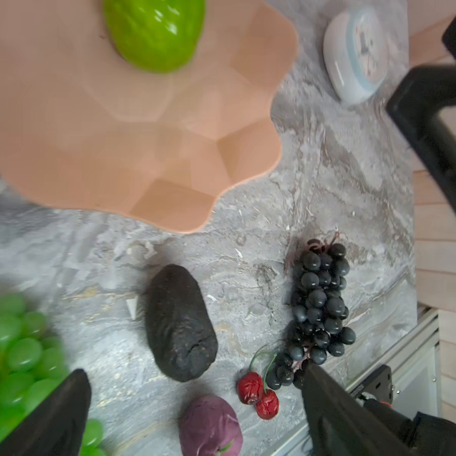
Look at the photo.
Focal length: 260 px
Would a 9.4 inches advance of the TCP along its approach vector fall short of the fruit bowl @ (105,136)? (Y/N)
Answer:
N
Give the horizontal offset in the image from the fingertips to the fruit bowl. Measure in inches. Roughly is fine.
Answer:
Around 3 inches to the left.
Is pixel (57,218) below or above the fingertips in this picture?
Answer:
In the picture, pixel (57,218) is above the fingertips.
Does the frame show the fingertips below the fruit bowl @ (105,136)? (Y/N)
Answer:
Y.
